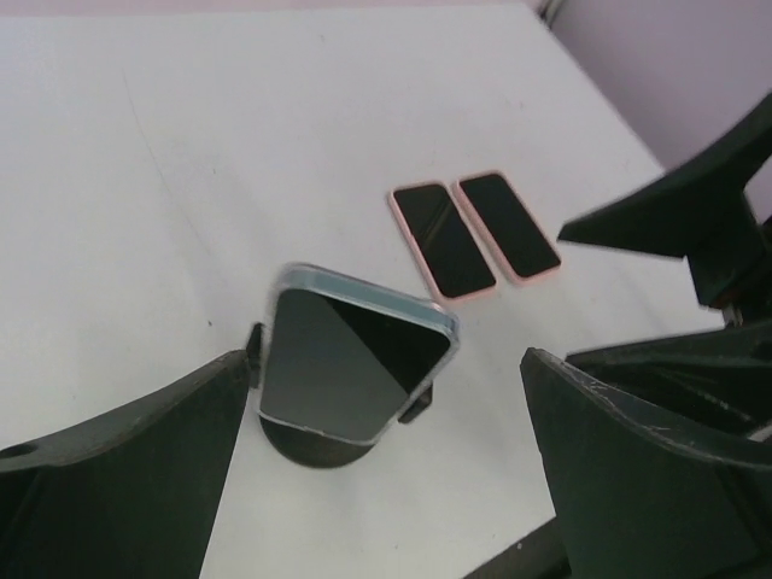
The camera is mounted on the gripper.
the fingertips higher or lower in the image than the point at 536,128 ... Lower.
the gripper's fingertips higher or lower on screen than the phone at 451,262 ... Lower.
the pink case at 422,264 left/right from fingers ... Right: 0.037 m.
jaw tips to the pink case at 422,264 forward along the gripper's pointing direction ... 0.260 m.
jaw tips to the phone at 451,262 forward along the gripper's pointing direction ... 0.268 m.
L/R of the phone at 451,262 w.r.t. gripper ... Right.
